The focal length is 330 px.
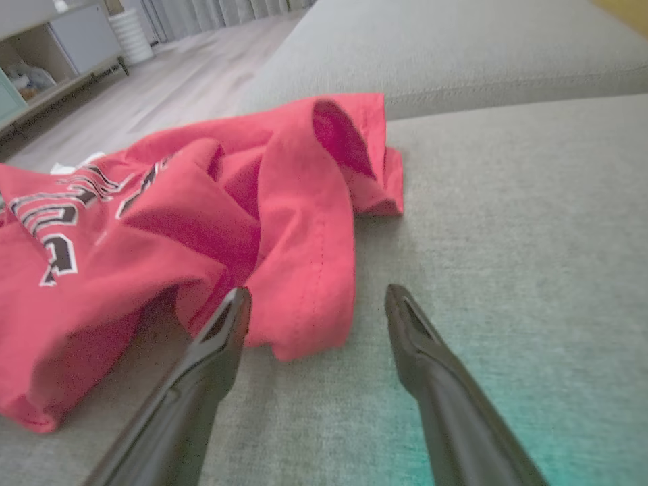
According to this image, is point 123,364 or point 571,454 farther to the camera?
point 123,364

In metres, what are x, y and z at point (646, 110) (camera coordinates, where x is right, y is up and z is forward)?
(0.209, 0.086, 0.219)

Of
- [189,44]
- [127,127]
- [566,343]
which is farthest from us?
[189,44]

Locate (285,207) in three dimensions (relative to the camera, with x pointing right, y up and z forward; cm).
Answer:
(-1.4, 1.3, 12.0)

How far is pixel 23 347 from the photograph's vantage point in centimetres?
14.2

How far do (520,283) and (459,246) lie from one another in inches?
1.14

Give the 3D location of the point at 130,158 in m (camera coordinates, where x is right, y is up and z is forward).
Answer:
(-0.163, 0.072, 0.280)

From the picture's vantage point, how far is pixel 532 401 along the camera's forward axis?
0.320 ft

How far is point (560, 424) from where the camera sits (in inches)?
3.62

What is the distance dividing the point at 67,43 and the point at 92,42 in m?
0.20

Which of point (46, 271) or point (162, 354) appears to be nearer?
point (162, 354)

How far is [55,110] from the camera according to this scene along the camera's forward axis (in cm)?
224.8

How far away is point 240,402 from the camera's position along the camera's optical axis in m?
0.11

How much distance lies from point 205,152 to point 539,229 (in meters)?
0.16

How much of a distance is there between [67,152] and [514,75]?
1871mm

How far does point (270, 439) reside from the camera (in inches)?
4.02

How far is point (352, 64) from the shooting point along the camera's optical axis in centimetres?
45.6

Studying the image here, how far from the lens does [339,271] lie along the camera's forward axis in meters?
0.10

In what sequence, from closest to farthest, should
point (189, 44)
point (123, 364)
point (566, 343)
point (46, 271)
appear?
point (566, 343) < point (123, 364) < point (46, 271) < point (189, 44)

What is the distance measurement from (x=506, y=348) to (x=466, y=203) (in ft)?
0.27

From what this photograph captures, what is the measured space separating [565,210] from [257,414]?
158 mm

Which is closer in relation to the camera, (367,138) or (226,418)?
(226,418)

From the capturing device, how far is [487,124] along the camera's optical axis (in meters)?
0.23
